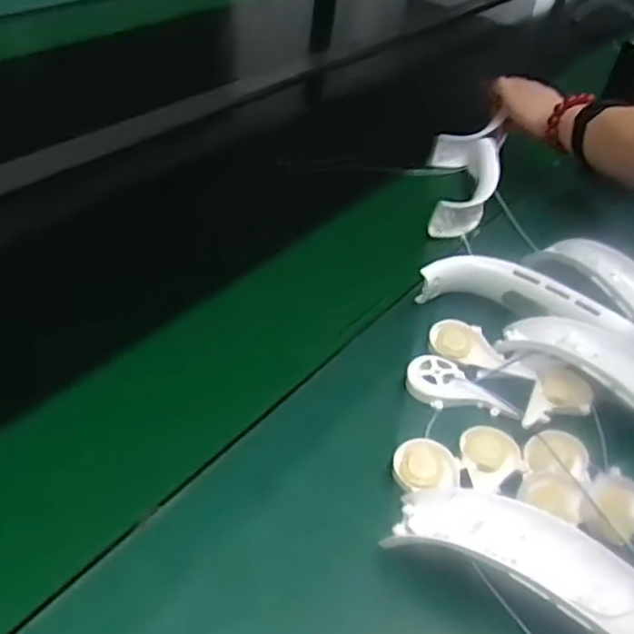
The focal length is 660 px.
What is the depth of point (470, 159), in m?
0.761
